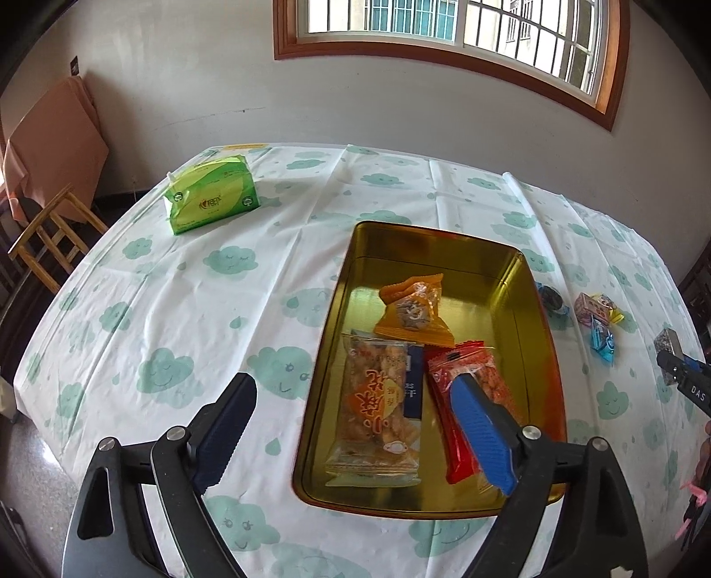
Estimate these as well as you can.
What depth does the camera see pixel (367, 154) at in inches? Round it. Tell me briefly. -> About 19 inches from the camera.
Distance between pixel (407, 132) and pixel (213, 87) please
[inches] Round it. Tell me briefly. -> Approximately 39 inches.
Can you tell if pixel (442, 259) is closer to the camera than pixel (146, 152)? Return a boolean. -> True
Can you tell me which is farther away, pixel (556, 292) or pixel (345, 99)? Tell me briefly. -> That's pixel (345, 99).
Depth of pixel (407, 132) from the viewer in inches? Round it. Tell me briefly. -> Its depth is about 39 inches.
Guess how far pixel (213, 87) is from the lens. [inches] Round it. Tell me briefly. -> It's about 36 inches away.
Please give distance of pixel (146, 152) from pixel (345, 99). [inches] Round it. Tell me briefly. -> I get 54 inches.
